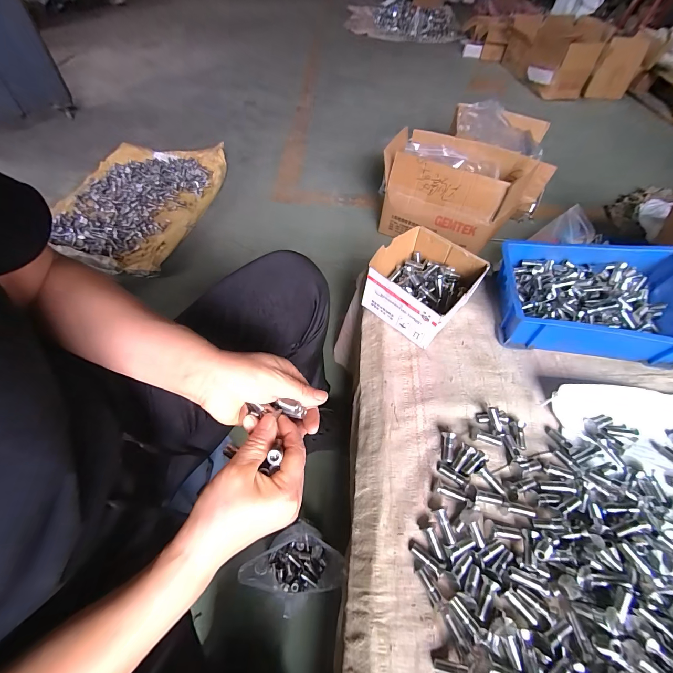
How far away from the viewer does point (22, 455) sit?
0.17 m

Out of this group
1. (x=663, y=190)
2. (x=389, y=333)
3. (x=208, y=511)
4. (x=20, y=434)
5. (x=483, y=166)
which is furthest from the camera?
(x=663, y=190)

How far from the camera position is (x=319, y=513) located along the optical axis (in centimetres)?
61.4

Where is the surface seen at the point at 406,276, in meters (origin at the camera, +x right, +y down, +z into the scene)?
(0.115, -0.098, 0.518)

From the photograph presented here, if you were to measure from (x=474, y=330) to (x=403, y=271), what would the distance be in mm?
151

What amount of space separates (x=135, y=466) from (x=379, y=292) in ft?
1.21

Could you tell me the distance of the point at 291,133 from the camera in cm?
151.5

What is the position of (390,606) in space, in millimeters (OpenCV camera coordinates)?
(53, 261, 305)

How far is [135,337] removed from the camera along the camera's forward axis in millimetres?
274

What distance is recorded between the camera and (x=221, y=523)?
223mm

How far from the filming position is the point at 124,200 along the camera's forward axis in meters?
1.20

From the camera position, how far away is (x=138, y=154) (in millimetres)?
1356

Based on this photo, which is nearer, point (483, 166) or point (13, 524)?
point (13, 524)

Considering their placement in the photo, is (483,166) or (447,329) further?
(483,166)

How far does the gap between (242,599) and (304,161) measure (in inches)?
61.18

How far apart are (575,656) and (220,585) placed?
517mm

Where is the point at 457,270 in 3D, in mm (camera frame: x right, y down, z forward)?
(198, -109, 515)

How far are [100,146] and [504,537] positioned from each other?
2336mm

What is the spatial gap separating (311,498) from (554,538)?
0.42 metres

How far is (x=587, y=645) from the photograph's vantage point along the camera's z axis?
11.28 inches

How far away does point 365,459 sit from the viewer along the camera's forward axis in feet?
1.29

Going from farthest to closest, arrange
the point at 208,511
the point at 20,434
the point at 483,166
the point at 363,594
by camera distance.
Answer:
the point at 483,166
the point at 363,594
the point at 208,511
the point at 20,434

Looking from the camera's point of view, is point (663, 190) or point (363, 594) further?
point (663, 190)
